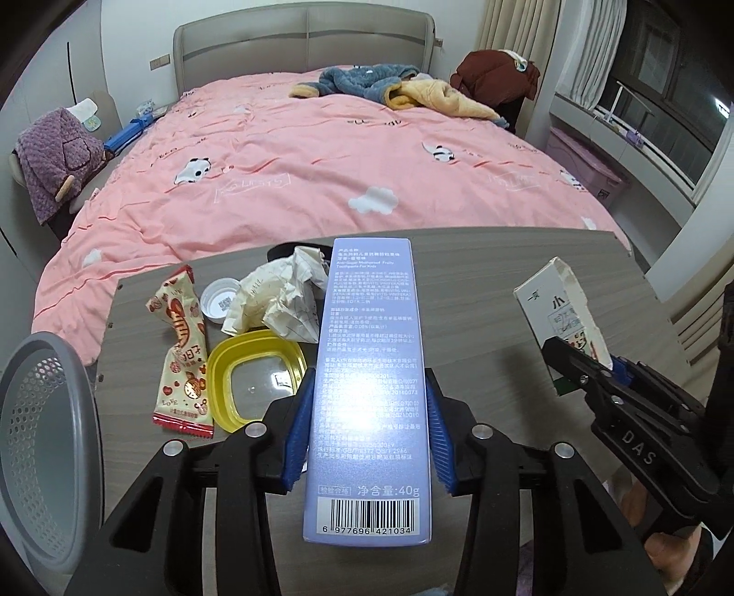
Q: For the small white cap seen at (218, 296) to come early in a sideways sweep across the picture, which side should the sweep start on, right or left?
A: left
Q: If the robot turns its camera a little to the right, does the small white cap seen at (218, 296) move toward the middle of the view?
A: no
